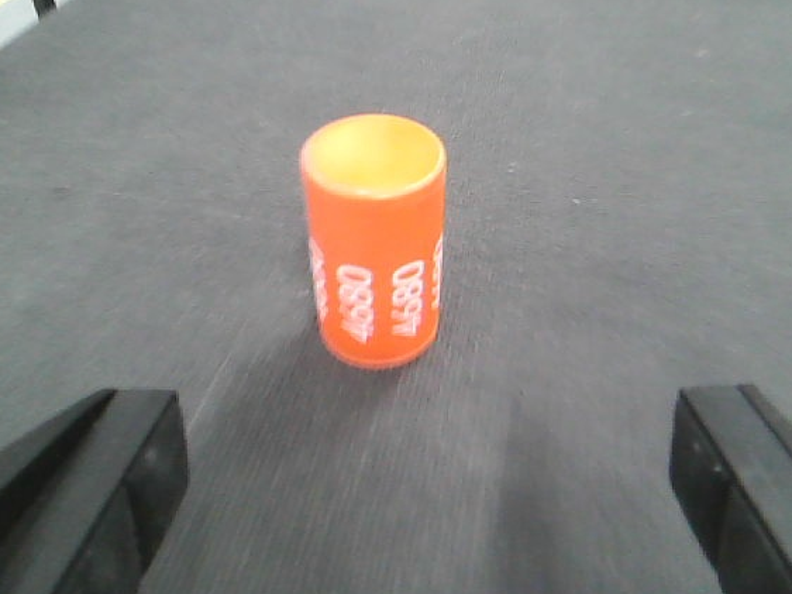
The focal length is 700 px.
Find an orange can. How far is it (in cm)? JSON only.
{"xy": [372, 167], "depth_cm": 19.9}
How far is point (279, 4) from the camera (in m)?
0.443
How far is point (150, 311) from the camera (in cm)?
25.5
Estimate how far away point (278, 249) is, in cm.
28.1
